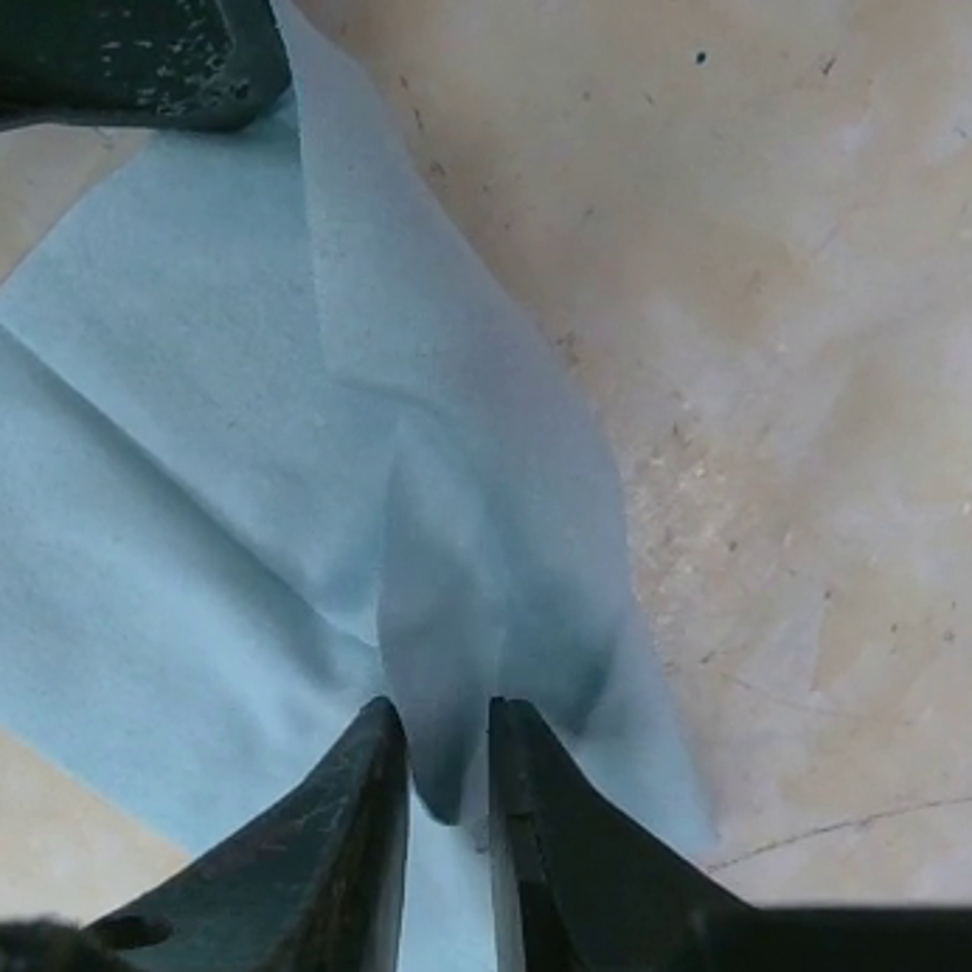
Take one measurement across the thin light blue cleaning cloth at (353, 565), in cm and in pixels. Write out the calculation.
True size ≈ 9.0 cm
Endpoints: (132, 809), (547, 352)
Size in pixels = √((547 - 132)² + (809 - 352)²) = 617 px
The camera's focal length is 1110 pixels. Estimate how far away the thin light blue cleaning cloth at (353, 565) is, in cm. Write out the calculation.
Distance from the camera = focal length × true size / size in pixels = 1110 × 9.0 / 617 = 16.2 cm
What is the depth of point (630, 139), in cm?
14.2
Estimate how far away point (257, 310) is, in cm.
14.5
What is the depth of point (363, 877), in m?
0.095
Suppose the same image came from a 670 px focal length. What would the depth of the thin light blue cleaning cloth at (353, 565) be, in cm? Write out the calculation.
Distance from the camera = focal length × true size / size in pixels = 670 × 9.0 / 617 = 9.8 cm
